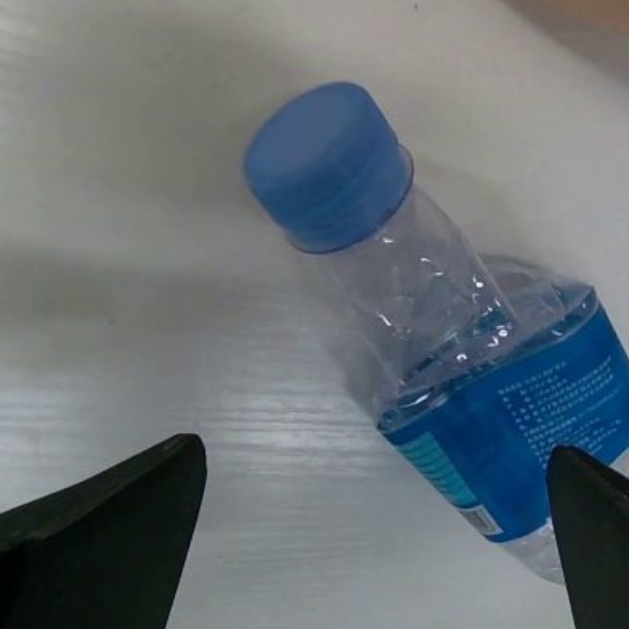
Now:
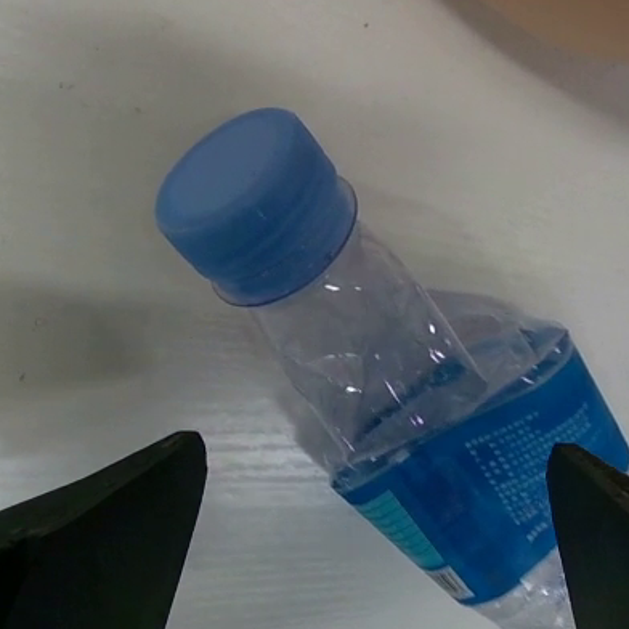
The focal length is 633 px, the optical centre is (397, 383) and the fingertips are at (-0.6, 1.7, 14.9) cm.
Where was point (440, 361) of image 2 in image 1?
[482, 308]
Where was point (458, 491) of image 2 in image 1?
[491, 435]
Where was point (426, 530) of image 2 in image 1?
[461, 470]
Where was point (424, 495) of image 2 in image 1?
[460, 437]
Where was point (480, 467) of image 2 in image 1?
[511, 413]
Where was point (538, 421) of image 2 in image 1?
[565, 371]
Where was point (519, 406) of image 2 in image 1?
[548, 357]
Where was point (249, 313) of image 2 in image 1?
[316, 262]
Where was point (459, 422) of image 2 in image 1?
[495, 369]
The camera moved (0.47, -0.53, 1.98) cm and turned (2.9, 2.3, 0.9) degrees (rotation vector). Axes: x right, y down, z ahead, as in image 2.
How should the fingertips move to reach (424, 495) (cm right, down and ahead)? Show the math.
Match in image 1: (460, 437)
Lens distortion: small
Without the rotation = (460, 437) rotated by (-2.9, -2.3, -0.9) degrees = (436, 468)
Shift in y = 468 - 495 = -27 px
Pixels from centre = 468 - 383 = 85 px
Depth = (focal length * move down - pixels from centre * move ahead) / shift = (633 * (-0.53) - 85 * 1.98) / (-27) = (-335.49 - 168.3) / (-27) = -503.79 / (-27) = 18.7 cm
Right of the camera = (x - centre x) * depth / focal length = (424 - 397) * 18.7 / 633 = 0.8 cm
Down from the camera = (y - centre y) * depth / focal length = (495 - 383) * 18.7 / 633 = 3.3 cm
Offset = (right, down, depth) - fingertips = (0.8, 3.3, 18.7) - (-0.6, 1.7, 14.9) = (1.4, 1.6, 3.8) cm
Would the fingertips close on that exact spot? no
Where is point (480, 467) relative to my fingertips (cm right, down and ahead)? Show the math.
Match in image 1: (511, 413)
Lens distortion: small
Without the rotation = (511, 413) rotated by (-2.9, -2.3, -0.9) degrees = (486, 443)
Shift in y = 443 - 467 = -24 px
Pixels from centre = 443 - 383 = 60 px
Depth = (focal length * move down - pixels from centre * move ahead) / shift = (633 * (-0.53) - 60 * 1.98) / (-24) = (-335.49 - 118.8) / (-24) = -454.29 / (-24) = 18.9 cm
Right of the camera = (x - centre x) * depth / focal length = (480 - 397) * 18.9 / 633 = 2.5 cm
Down from the camera = (y - centre y) * depth / focal length = (467 - 383) * 18.9 / 633 = 2.5 cm
Offset = (right, down, depth) - fingertips = (2.5, 2.5, 18.9) - (-0.6, 1.7, 14.9) = (3.1, 0.8, 4.0) cm
Would the fingertips close on that exact spot? no
